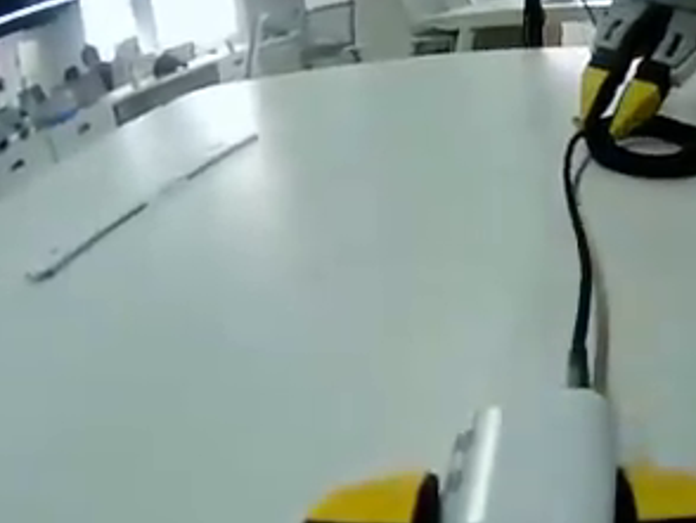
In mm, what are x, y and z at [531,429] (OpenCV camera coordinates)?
(36, 35, 93)

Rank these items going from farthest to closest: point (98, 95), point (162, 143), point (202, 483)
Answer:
1. point (98, 95)
2. point (162, 143)
3. point (202, 483)

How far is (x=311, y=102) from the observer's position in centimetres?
67.0

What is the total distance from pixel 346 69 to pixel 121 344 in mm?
779

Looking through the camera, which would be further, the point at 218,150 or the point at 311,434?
the point at 218,150

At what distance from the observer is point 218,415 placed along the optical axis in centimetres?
18.1

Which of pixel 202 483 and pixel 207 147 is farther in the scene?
pixel 207 147

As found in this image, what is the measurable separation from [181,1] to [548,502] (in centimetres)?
672.1

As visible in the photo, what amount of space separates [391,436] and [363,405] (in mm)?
18

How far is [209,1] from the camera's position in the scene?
5327 mm

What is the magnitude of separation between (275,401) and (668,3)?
369mm

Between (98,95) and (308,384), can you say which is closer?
(308,384)

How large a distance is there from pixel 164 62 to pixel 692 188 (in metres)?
3.342

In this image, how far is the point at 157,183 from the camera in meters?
0.487

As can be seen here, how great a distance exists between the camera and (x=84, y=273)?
0.339 meters

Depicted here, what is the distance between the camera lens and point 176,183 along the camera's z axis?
473 mm

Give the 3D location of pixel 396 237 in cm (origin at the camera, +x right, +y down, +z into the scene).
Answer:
(2.6, -1.3, 26.6)

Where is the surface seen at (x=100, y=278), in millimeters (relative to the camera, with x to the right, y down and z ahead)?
(-178, 13, 324)

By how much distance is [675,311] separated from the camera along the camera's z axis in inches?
6.24

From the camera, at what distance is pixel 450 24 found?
2296 millimetres

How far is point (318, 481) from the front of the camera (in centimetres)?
14.4

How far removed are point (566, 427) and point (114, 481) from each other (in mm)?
161

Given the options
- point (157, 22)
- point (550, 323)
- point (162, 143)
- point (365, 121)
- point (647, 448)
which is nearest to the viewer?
point (647, 448)
